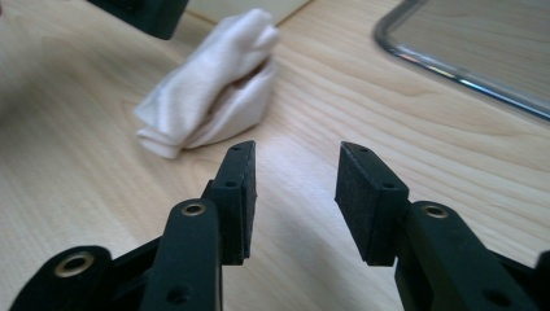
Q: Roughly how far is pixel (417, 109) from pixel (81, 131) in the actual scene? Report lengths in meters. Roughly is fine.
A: Looks like 0.20 meters.
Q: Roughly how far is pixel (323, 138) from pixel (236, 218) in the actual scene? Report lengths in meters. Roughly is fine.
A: Looks like 0.10 meters.
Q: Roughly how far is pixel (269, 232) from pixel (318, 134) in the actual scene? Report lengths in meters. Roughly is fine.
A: Looks like 0.06 meters.
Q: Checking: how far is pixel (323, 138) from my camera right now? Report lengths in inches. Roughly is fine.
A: Close to 6 inches.
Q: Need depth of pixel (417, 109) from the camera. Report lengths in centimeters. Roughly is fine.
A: I'd say 17 centimeters.
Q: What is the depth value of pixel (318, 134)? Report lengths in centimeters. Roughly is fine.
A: Pixel (318, 134) sits about 16 centimeters away.
